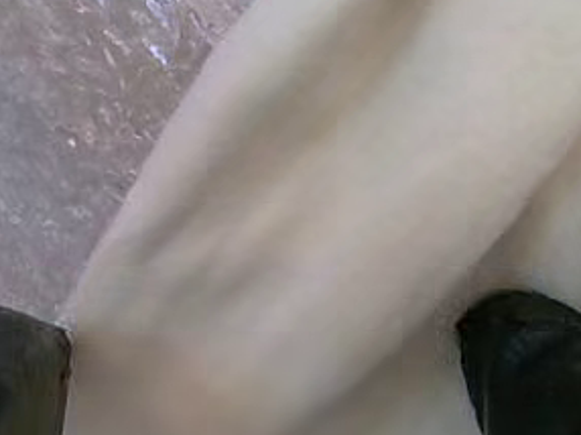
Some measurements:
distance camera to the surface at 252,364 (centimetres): 9.7
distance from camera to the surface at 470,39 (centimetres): 8.5
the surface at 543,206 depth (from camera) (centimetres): 9.4
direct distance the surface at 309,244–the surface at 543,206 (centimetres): 2.6
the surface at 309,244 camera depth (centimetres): 9.3
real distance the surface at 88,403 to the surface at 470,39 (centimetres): 6.6
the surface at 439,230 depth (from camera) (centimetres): 9.0
